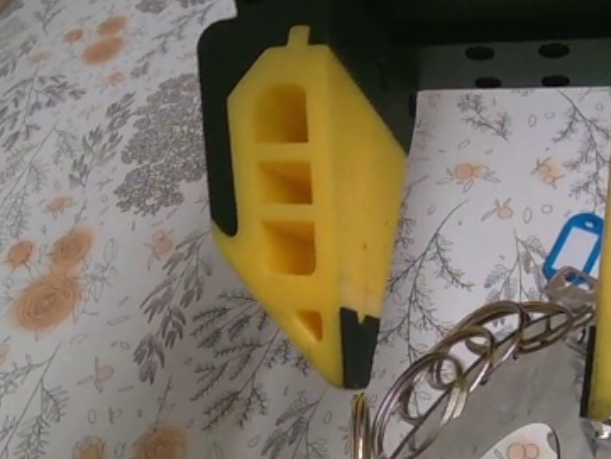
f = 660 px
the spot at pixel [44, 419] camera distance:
353 mm.
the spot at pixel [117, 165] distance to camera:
488 mm.
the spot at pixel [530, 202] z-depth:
365 mm.
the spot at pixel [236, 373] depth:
341 mm.
